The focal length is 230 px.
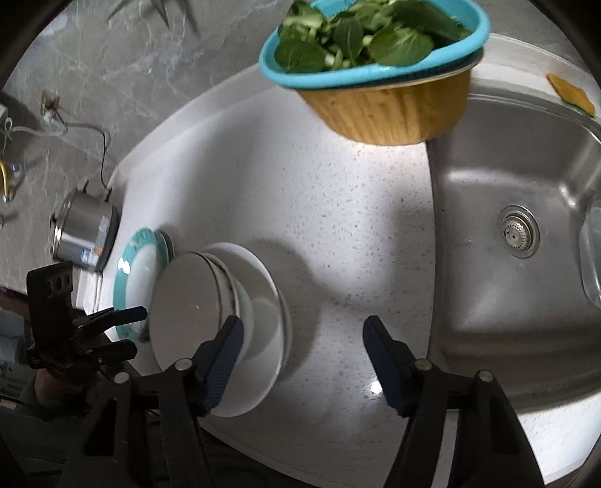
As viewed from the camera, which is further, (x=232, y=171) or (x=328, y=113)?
(x=232, y=171)

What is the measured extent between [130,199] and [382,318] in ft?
2.508

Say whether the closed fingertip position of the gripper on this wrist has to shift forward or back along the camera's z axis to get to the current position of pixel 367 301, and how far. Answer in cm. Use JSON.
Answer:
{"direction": "forward", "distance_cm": 5.7}

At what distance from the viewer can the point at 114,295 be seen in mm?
348

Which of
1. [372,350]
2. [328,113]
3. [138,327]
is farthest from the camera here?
[138,327]

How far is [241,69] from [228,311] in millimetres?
461

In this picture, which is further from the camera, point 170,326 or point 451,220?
point 451,220

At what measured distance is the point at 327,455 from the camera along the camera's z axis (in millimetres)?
158

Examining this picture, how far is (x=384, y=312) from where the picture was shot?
0.582 feet

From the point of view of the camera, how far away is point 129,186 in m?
0.618

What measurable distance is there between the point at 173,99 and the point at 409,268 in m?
0.611

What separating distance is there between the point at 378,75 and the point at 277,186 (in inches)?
7.09

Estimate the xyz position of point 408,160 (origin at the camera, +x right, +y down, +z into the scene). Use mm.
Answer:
(108, -101, 200)

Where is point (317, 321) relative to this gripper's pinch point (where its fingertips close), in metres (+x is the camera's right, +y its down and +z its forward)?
(0.012, 0.018, 0.073)

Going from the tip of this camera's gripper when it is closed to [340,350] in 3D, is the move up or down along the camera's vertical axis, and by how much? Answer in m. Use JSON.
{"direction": "down", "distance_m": 0.041}

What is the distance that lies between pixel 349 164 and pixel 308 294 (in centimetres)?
14.3

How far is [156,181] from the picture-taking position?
18.96 inches

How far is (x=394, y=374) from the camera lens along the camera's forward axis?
7.2 centimetres

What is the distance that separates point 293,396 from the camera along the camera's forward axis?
0.191 metres

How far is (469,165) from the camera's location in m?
0.337

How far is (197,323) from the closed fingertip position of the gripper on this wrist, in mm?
86

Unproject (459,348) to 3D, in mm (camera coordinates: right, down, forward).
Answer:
(265, 150, 301)

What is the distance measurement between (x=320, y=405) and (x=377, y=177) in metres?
0.225

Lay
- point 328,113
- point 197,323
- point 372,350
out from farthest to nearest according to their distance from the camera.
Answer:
point 328,113 → point 197,323 → point 372,350

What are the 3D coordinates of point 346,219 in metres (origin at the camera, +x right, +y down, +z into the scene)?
(0.043, -0.039, 0.216)

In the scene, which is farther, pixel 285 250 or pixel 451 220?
pixel 451 220

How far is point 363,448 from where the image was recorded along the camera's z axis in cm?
14.7
